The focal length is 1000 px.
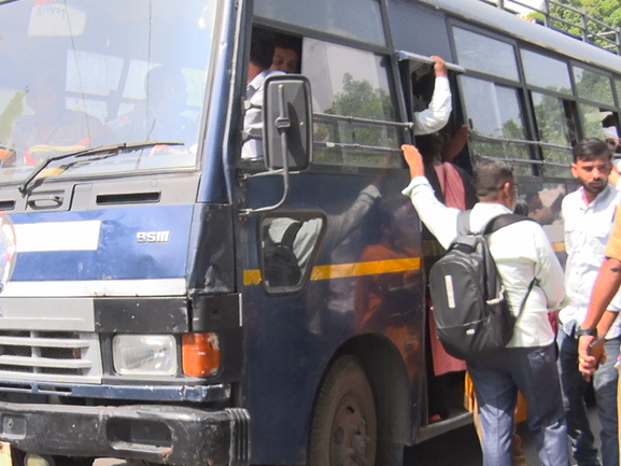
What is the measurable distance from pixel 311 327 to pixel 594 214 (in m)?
1.78

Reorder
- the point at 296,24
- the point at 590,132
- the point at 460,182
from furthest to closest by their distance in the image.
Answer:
the point at 590,132, the point at 460,182, the point at 296,24

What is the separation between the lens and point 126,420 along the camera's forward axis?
3.86m

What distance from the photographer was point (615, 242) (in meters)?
4.03

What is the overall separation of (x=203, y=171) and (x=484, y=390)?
1793mm

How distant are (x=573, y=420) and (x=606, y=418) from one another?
1.26 ft

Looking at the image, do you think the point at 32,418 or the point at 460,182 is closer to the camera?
the point at 32,418

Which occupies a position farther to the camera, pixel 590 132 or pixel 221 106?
pixel 590 132

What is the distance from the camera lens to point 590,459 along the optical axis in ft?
18.4

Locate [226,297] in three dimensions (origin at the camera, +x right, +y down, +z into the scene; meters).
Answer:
(-0.33, 0.25, 3.95)

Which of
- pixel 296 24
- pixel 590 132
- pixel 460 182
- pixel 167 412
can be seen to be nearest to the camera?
pixel 167 412

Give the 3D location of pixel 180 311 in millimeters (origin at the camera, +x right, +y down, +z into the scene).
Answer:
(-499, 299, 3831)

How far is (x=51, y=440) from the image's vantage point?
399 centimetres

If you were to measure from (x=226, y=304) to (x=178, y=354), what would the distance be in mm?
272

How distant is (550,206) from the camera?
7.21 meters

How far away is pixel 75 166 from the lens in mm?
4209

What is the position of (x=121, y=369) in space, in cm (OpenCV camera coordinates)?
(-75, 54, 396)

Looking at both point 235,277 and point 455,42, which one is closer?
point 235,277

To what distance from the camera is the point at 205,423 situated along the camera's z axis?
12.5ft

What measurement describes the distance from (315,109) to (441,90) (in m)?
1.11

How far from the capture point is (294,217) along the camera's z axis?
439cm

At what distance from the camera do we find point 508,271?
185 inches

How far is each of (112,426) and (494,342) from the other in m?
1.74
